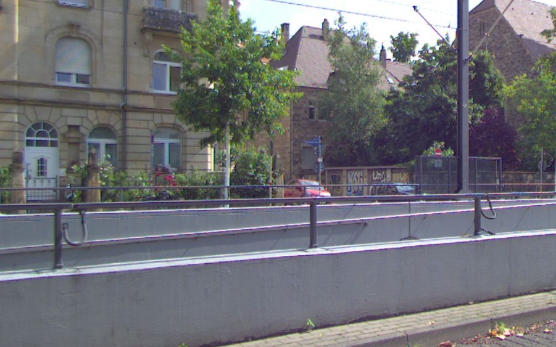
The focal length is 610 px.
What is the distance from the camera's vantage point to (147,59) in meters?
31.9

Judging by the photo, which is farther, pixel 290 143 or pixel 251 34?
pixel 290 143

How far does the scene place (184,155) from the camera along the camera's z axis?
107ft

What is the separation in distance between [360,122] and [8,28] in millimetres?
28548

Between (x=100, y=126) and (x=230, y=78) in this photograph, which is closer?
(x=230, y=78)

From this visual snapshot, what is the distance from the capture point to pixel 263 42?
22369 mm

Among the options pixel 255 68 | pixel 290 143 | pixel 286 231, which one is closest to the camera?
pixel 286 231

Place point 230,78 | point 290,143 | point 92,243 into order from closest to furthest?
point 92,243
point 230,78
point 290,143

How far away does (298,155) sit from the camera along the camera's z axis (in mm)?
55138

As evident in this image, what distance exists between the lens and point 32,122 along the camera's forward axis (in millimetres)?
30027

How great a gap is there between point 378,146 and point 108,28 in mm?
33403

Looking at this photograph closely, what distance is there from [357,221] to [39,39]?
816 inches

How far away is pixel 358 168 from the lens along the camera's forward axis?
1795 inches

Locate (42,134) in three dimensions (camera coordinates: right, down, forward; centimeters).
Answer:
(-1039, -171, 3020)

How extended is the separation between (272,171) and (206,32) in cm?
763

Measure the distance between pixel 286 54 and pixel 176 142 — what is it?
2900cm

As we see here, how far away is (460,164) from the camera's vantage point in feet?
53.6

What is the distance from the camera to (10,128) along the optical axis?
96.5 ft

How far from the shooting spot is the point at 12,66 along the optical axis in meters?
29.5

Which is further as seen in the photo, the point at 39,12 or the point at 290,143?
the point at 290,143

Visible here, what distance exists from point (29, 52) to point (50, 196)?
6305mm

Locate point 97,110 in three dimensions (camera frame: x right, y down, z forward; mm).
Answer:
(-8308, -2853, 30969)

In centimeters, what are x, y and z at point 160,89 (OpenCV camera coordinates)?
(-563, -401, 3198)
